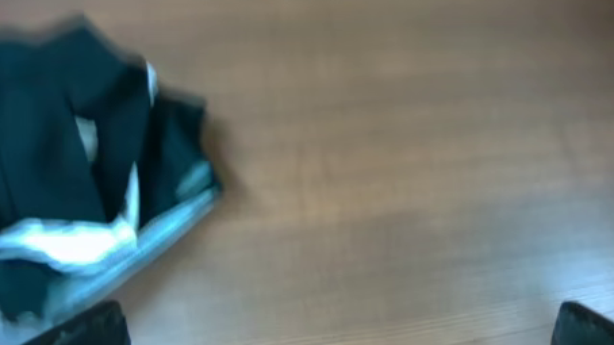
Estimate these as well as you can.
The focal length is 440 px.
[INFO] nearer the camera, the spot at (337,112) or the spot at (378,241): the spot at (378,241)
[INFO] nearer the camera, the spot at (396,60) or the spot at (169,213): the spot at (169,213)
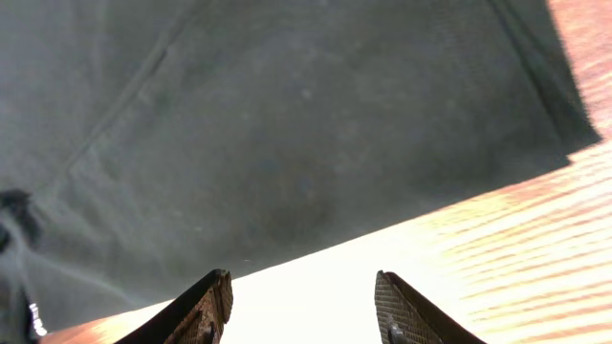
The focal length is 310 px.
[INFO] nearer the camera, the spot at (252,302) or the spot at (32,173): the spot at (252,302)
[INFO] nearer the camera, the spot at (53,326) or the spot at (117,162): the spot at (117,162)
